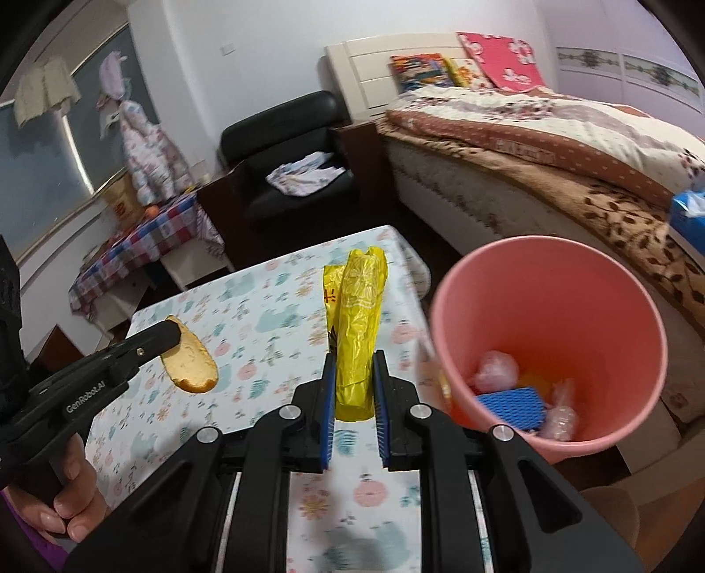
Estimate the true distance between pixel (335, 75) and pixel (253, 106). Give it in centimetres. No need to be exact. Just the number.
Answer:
59
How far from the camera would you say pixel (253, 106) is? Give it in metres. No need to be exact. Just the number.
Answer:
1.43
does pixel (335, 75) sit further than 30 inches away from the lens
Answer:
Yes.
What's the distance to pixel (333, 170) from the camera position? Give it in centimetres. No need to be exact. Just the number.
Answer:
119
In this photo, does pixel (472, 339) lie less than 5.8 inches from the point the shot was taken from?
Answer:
No.
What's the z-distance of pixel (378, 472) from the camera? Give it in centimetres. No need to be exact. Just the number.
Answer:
16
